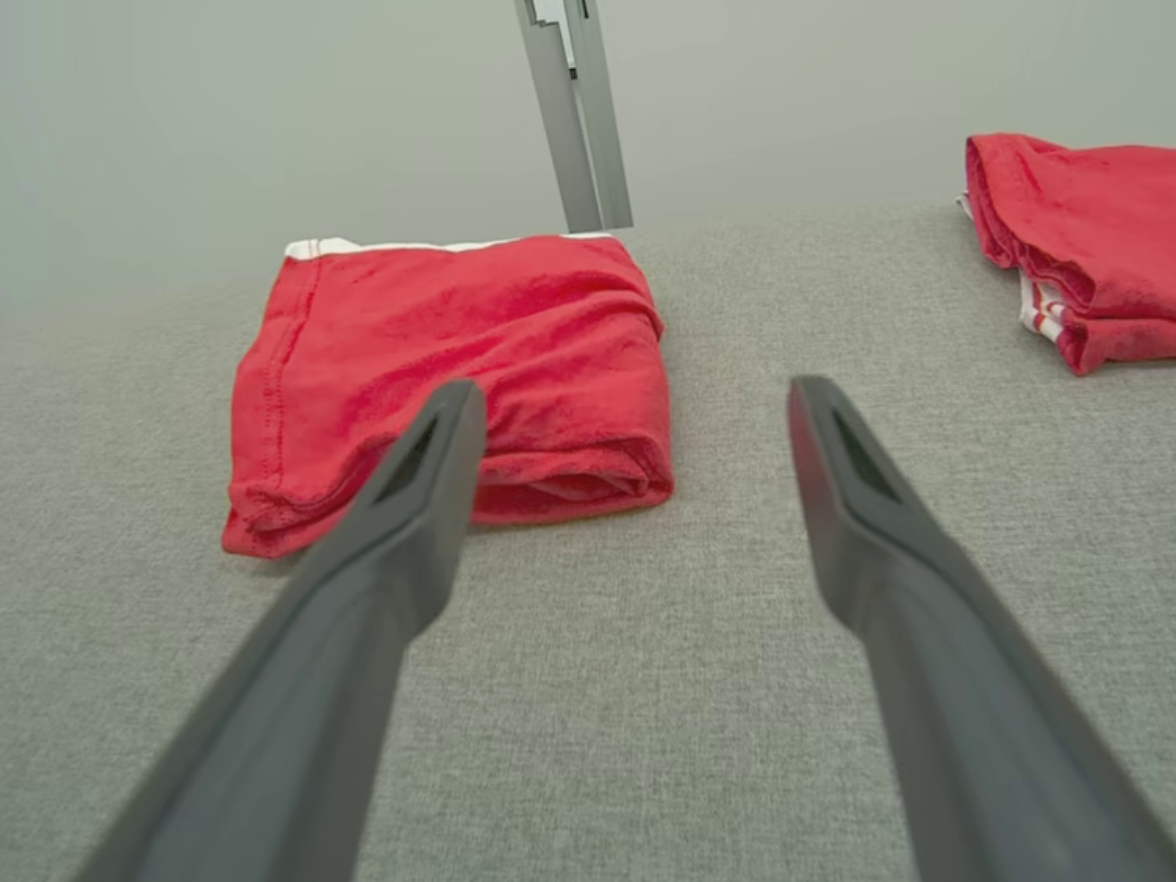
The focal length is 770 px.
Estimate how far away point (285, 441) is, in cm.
28.4
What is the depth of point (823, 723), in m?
0.204
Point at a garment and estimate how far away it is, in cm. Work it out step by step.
Position in the image: (346, 363)
Edges: (232, 401), (665, 375)
Span in the image = sqrt((665 - 232)^2 + (401 - 375)^2) = 434 px
Real span ≈ 16.4 cm
Distance from the camera = focal length * real span / span in the image = 770 * 16.4 / 434 = 29.1 cm
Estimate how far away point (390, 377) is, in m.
0.296
